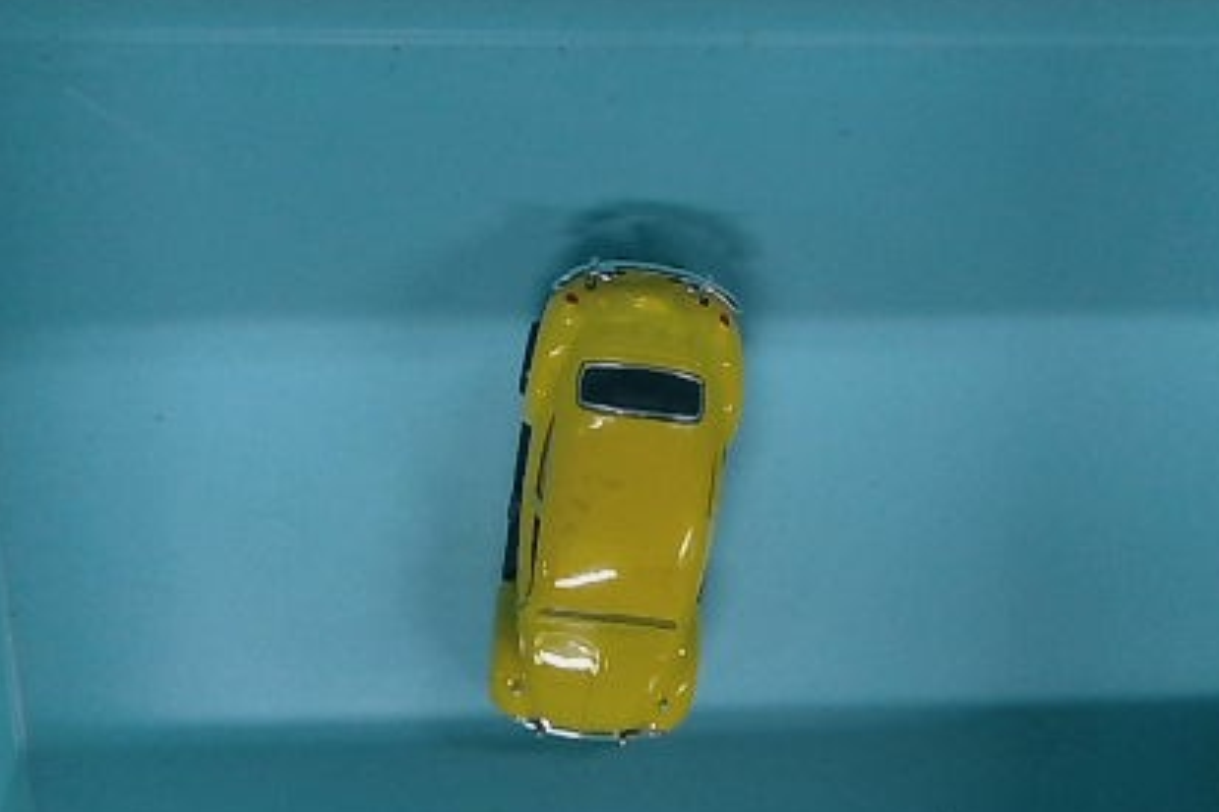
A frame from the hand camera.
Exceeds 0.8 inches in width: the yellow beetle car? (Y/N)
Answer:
Y
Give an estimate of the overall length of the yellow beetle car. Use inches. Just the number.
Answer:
4.2
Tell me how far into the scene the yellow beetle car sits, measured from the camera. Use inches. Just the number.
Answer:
10.9
